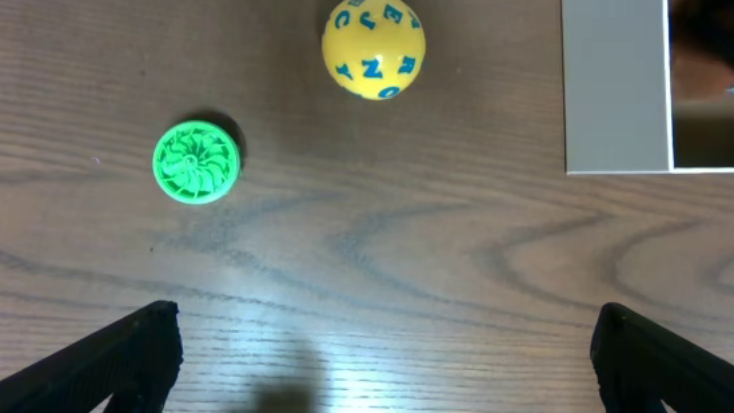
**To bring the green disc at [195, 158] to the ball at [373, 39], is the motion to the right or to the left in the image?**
right

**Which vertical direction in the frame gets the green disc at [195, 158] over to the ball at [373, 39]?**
up

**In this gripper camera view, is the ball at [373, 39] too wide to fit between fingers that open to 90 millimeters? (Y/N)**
N

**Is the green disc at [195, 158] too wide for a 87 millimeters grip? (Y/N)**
N

